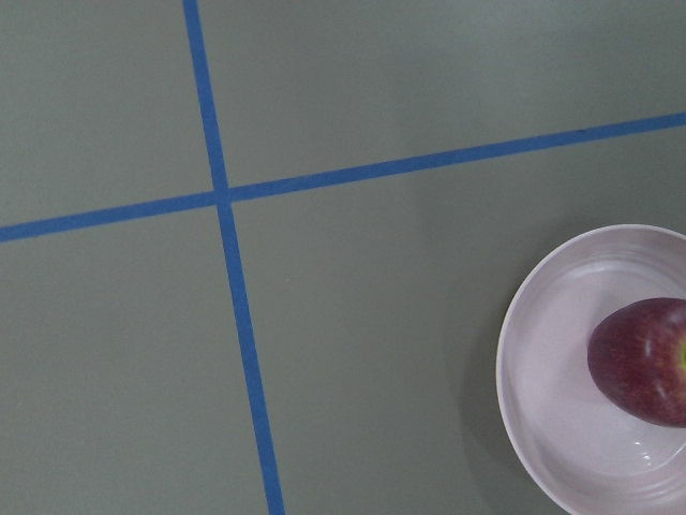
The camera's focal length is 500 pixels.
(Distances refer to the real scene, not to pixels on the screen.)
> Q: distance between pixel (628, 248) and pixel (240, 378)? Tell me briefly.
About 279 millimeters apart.
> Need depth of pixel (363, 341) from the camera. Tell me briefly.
Roughly 338 millimeters from the viewpoint.
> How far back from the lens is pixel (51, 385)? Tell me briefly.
Its depth is about 318 millimeters.
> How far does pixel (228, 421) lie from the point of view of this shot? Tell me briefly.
It's about 324 millimeters away.
